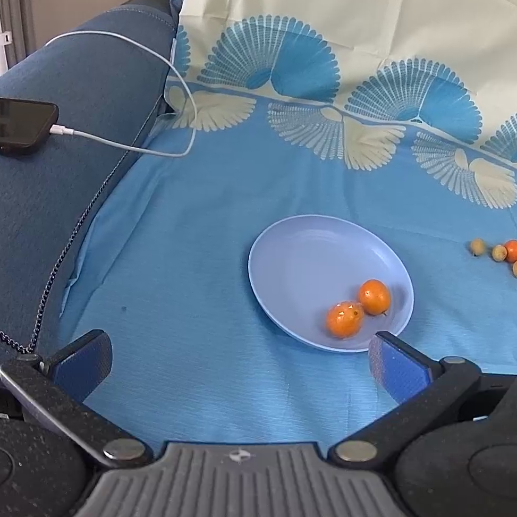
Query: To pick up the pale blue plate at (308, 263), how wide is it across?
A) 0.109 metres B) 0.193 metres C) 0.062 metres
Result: B)
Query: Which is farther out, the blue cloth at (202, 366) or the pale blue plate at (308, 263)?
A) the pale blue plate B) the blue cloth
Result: A)
